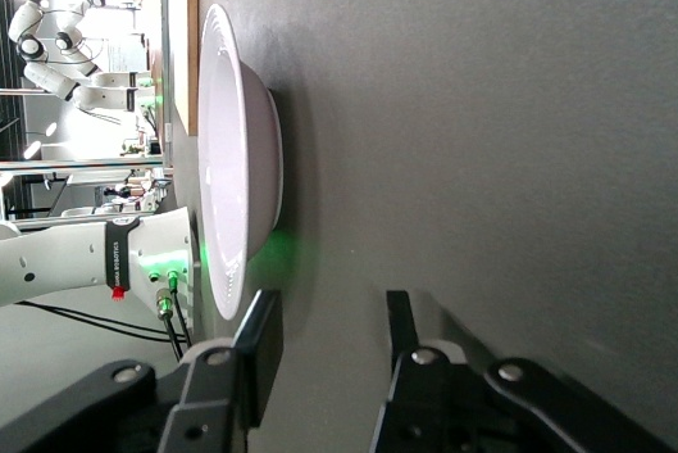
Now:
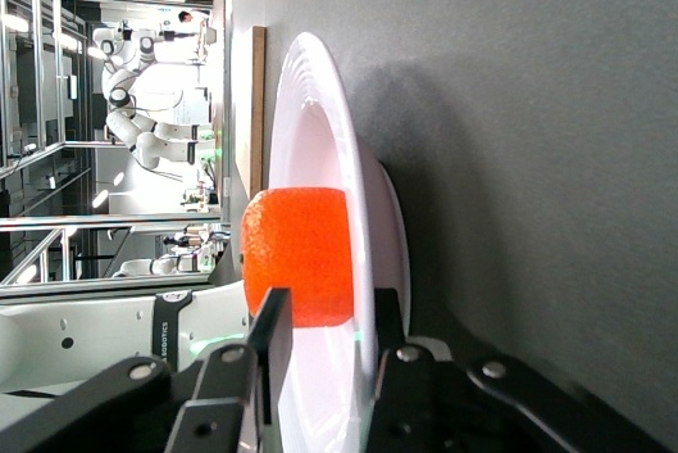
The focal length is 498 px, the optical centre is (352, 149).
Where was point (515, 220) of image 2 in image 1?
[319, 109]
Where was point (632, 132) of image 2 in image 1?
[347, 61]
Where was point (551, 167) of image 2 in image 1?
[329, 80]
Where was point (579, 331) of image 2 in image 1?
[336, 154]
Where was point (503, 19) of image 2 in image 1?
[315, 4]
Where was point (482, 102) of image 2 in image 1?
[309, 48]
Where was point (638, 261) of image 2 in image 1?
[349, 116]
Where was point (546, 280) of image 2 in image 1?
[328, 135]
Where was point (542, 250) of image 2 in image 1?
[327, 121]
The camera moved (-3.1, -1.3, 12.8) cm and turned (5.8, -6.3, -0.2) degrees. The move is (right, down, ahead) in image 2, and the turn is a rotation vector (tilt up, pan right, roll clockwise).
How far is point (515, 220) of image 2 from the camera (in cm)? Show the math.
Match in image 1: (319, 109)
Lens distortion: small
Without the rotation = (319, 109) rotated by (-5.8, 6.3, 0.2) degrees = (374, 160)
Parallax in x = 374 − 515 = -141 px
Pixels from centre = 374 − 352 = 22 px
Depth = (focal length × move right − pixels from centre × move ahead) ÷ parallax = (498 × (-3.1) − 22 × 12.8) ÷ (-141) = (-1543.8 − 281.6) ÷ (-141) = -1825.4 ÷ (-141) = 12.9 cm
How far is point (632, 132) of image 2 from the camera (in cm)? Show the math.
Match in image 1: (347, 61)
Lens distortion: small
Without the rotation = (347, 61) rotated by (-5.8, 6.3, 0.2) degrees = (402, 112)
Parallax in x = 402 − 632 = -230 px
Pixels from centre = 402 − 352 = 50 px
Depth = (focal length × move right − pixels from centre × move ahead) ÷ parallax = (498 × (-3.1) − 50 × 12.8) ÷ (-230) = (-1543.8 − 640) ÷ (-230) = -2183.8 ÷ (-230) = 9.5 cm
